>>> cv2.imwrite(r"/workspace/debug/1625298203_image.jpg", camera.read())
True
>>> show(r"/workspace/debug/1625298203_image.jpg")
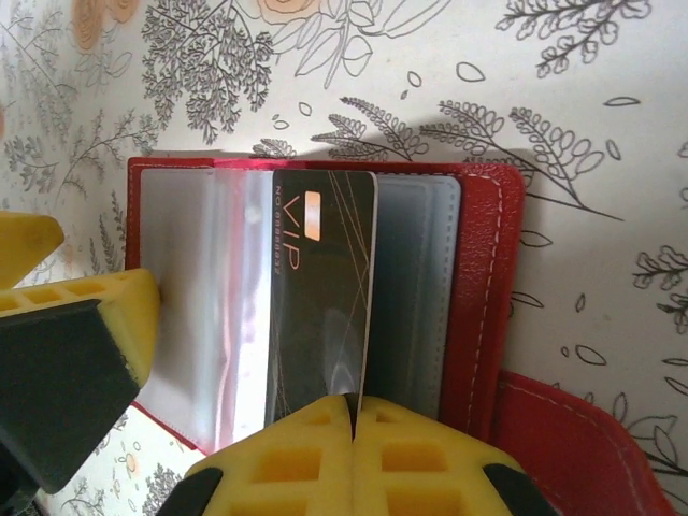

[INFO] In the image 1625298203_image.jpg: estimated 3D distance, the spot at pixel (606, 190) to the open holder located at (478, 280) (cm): 3
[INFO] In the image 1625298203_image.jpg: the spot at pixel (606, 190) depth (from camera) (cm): 7
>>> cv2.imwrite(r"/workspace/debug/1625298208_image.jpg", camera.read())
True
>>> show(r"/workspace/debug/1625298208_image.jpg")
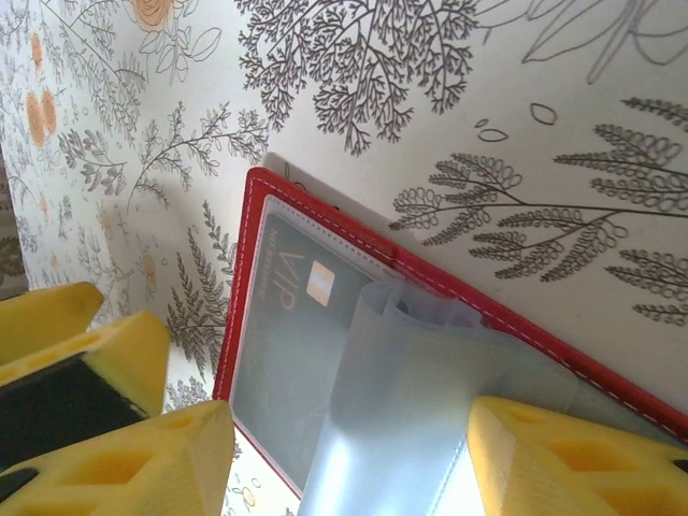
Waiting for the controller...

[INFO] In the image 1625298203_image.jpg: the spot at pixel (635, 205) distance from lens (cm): 7
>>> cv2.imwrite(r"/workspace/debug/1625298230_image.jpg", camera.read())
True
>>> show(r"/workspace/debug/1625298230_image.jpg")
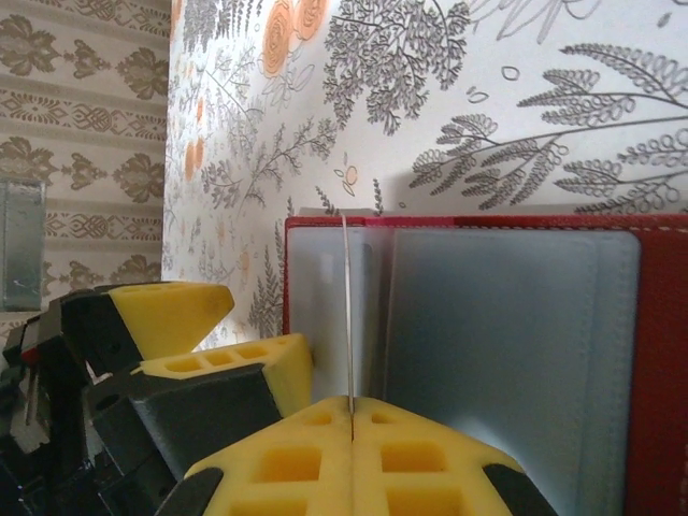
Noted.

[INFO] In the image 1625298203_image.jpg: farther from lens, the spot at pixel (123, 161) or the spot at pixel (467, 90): spot at pixel (123, 161)
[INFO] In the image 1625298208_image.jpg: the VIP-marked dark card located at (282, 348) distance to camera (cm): 14
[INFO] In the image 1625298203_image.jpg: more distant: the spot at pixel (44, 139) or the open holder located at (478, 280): spot at pixel (44, 139)
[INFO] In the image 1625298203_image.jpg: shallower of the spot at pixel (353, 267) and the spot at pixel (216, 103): spot at pixel (353, 267)
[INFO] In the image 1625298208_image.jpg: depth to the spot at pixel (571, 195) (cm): 8
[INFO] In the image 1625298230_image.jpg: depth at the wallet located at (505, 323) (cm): 9
